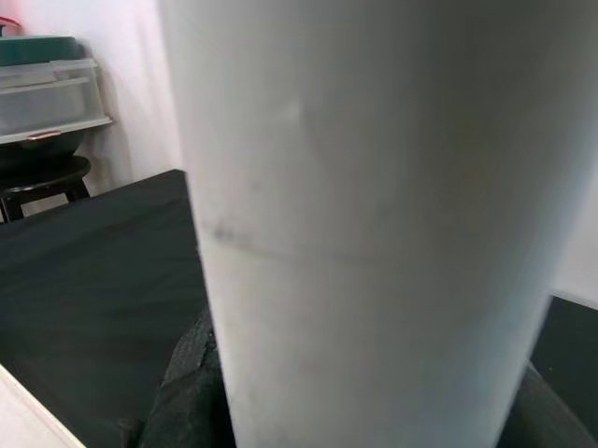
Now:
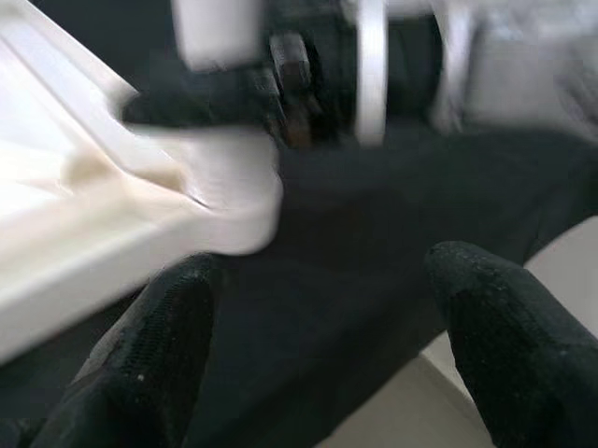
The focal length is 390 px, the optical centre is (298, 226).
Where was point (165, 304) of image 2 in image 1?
on the gripper
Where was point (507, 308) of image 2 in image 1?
on the gripper
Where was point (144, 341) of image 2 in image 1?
on the gripper
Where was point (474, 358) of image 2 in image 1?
on the gripper
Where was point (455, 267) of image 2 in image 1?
on the gripper
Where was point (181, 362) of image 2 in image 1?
on the gripper
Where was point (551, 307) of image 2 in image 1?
on the gripper
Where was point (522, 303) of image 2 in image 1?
on the gripper
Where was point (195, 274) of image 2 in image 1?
on the gripper
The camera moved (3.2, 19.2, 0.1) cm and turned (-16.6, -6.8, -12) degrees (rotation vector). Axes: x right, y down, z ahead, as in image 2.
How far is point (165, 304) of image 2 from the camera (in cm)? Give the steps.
Match in image 1: it moves with the camera, so can't triangulate
Depth ≈ 7.3 cm
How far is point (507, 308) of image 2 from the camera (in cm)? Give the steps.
Match in image 1: it moves with the camera, so can't triangulate
Depth ≈ 6.9 cm
